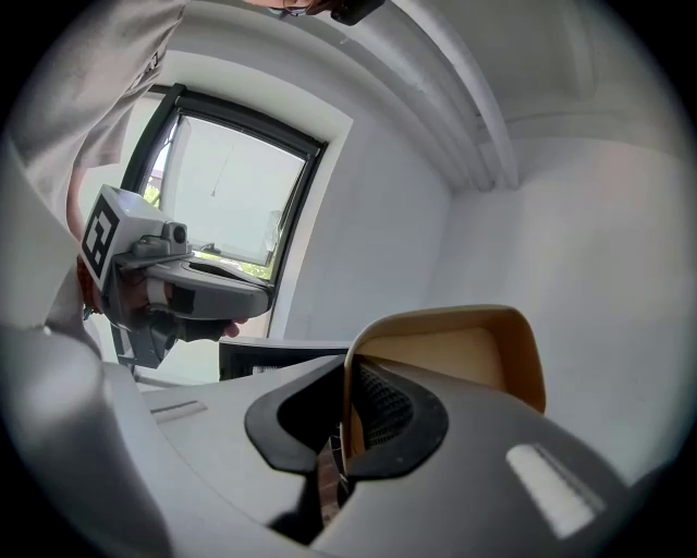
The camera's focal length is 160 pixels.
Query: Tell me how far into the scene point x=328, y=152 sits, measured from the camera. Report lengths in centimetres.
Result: About 74.9 cm
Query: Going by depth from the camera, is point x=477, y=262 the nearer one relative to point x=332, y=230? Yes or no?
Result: No
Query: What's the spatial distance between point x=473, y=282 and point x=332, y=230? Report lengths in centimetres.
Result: About 97.5 cm
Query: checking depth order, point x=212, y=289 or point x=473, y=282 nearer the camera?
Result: Point x=212, y=289
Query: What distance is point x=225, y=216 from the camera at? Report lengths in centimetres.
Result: About 84.3 cm
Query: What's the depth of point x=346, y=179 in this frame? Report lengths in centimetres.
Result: About 66.4 cm
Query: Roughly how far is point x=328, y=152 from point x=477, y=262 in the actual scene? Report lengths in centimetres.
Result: About 115.2 cm
